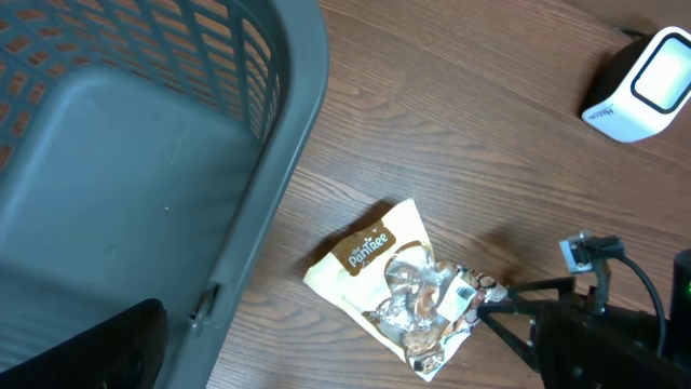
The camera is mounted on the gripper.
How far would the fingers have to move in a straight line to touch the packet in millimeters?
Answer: 342 mm.
